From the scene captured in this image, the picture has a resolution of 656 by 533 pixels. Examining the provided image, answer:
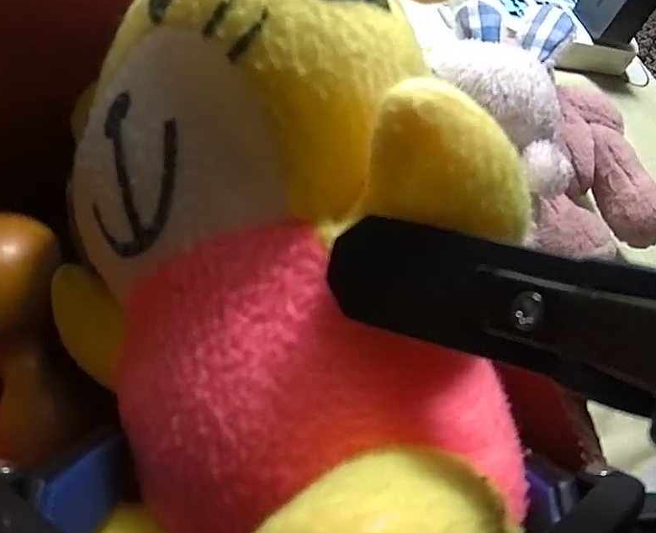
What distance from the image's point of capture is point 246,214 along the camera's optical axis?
4.77 inches

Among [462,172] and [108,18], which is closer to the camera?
[462,172]

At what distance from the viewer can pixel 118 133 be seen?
13.5 cm

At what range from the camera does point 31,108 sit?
18.4cm

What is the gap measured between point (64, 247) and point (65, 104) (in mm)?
52

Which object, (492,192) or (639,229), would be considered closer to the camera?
(492,192)

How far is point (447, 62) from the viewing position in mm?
277

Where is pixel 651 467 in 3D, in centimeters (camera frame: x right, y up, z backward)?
(17.1, -10.4, -28.8)

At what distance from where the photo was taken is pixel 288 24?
0.109m

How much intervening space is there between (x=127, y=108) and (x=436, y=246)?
0.259ft

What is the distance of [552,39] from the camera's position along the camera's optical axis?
30.8 centimetres

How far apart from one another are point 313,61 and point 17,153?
0.137 metres

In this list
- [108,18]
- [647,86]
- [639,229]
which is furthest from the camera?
[647,86]

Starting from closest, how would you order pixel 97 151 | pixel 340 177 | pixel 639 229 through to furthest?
1. pixel 340 177
2. pixel 97 151
3. pixel 639 229

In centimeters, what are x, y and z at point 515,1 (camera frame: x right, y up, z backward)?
(13.9, 19.7, -42.3)

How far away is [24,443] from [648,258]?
1.205 feet

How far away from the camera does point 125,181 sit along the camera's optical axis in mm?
135

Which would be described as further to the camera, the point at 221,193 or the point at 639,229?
the point at 639,229

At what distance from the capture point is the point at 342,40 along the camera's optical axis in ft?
0.357

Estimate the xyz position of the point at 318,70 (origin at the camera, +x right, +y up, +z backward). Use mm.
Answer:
(-2, 35, -108)

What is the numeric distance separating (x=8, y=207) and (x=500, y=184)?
0.186 m

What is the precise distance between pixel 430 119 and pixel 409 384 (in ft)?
0.146

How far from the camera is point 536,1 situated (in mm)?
438
